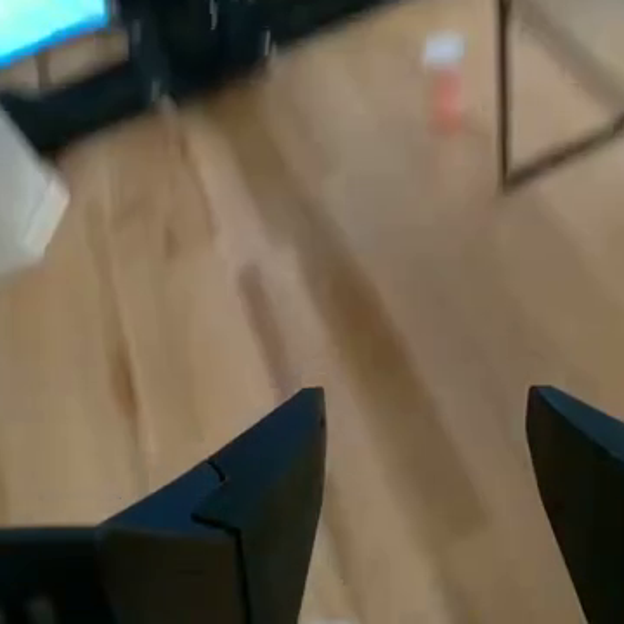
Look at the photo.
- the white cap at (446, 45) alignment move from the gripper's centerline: right 3.3 centimetres, up 9.3 centimetres
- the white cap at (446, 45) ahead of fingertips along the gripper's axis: 33.8 centimetres
